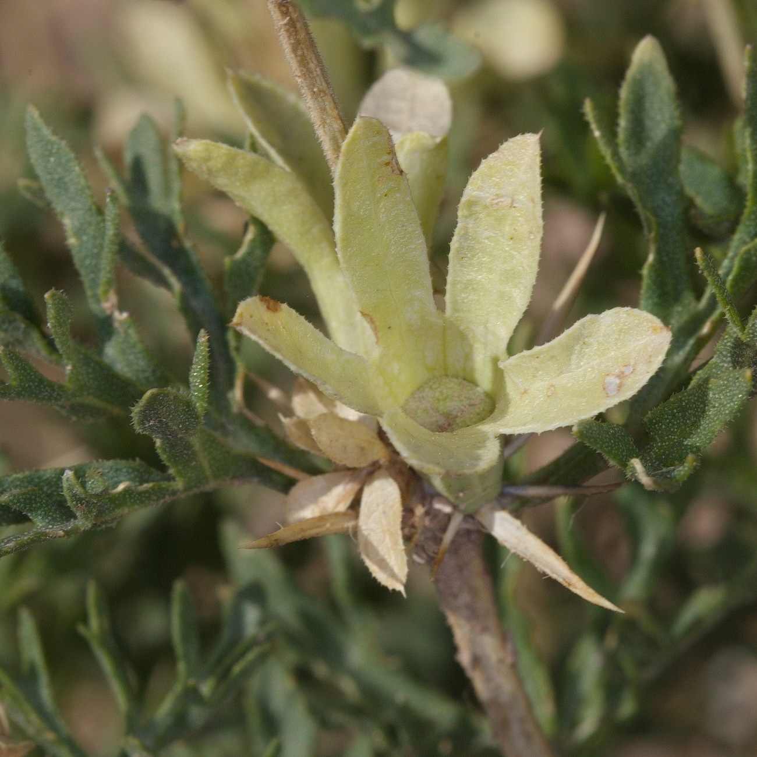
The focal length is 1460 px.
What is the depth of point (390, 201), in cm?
8.1
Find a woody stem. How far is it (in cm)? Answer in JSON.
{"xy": [486, 646], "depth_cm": 9.2}
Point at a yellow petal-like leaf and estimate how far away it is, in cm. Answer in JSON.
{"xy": [386, 257], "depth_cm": 8.3}
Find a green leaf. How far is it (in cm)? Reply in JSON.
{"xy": [656, 176], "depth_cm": 9.3}
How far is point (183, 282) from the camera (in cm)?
9.5
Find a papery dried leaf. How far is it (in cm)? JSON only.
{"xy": [537, 552], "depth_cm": 8.1}
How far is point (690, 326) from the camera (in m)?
0.089
